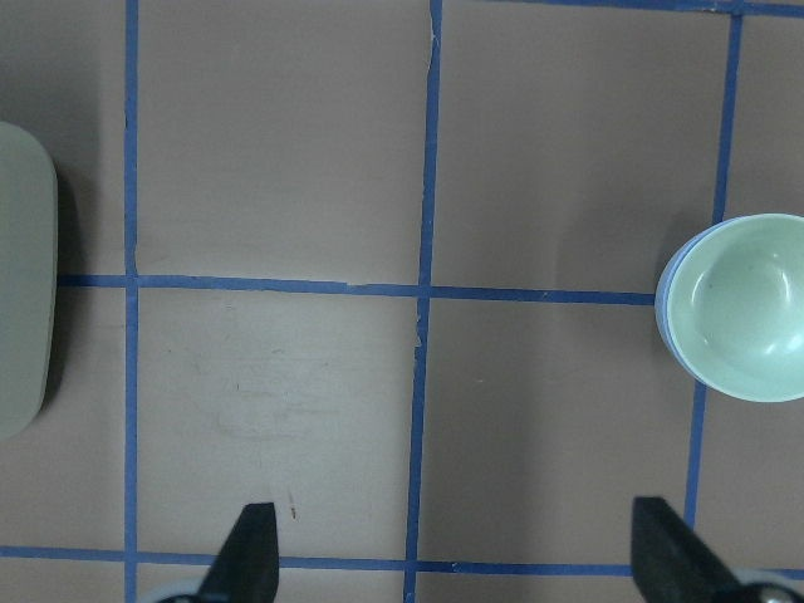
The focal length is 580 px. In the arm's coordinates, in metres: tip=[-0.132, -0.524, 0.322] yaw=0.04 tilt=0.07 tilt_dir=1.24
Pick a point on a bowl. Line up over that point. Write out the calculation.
Bowl: at (730, 294)
Going straight down, the gripper lands at: (413, 355)
Offset right in the picture ≈ 0.262 m
Offset up in the picture ≈ 0.047 m
Picture right, in the arm's axes = (cos(yaw), sin(yaw)) = (cos(0.04), sin(0.04)) = (0.999, 0.040)
Picture up, in the arm's axes = (-sin(yaw), cos(yaw)) = (-0.040, 0.999)
Move = offset right × picture right + offset up × picture up = 0.262 × (0.999, 0.040) + 0.047 × (-0.040, 0.999) = (0.260, 0.057) m
Target = tip + move = (-0.132, -0.524) + (0.260, 0.057) = (0.128, -0.467) m
Length of the move = √(0.260² + 0.057²) = 0.266 m
Lined up already (within 0.02 m)? 0.266 ≥ 0.02, so no
